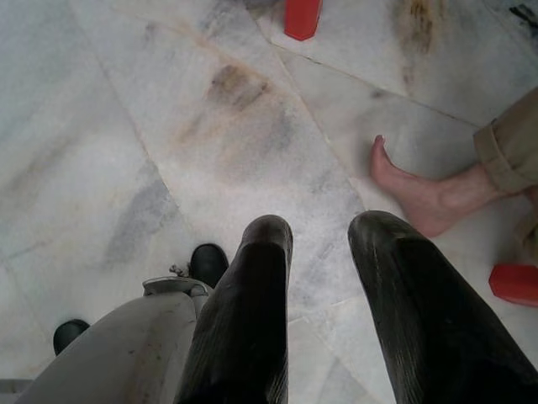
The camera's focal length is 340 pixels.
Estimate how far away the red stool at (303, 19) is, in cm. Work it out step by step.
True size ≈ 6.3 cm
Endpoints: (285, 19), (316, 20)
Size in pixels = √((316 − 285)² + (20 − 19)²) = 31 px
Distance = focal length × true size / size in pixels = 340 × 6.3 / 31 = 69.1 cm
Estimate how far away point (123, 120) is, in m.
0.657
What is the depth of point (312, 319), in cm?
64.8
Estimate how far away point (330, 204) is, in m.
0.670
